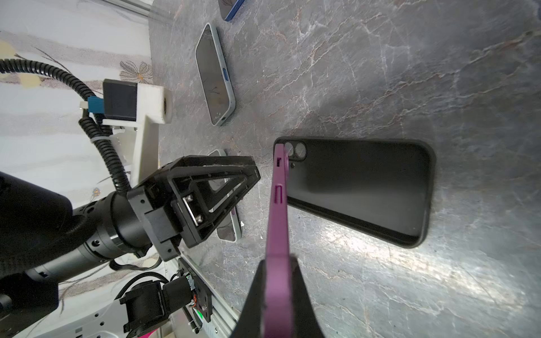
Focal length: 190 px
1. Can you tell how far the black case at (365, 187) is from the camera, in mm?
165 millimeters.
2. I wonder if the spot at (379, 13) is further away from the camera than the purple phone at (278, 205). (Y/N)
Y.
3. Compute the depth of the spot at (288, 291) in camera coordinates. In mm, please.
66 millimeters.
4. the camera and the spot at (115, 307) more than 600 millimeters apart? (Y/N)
N.
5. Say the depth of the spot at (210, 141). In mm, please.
373 millimeters.
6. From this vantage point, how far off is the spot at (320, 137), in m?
0.193 meters.
